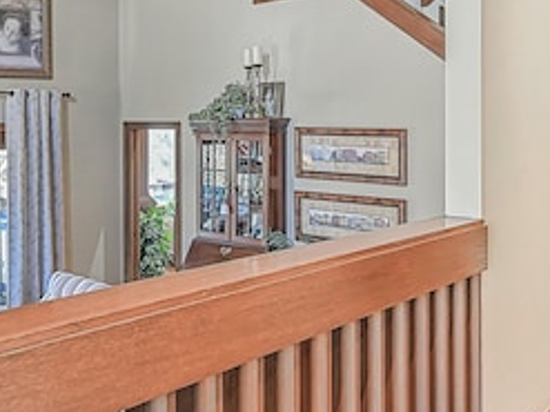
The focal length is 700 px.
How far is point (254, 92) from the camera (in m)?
4.680
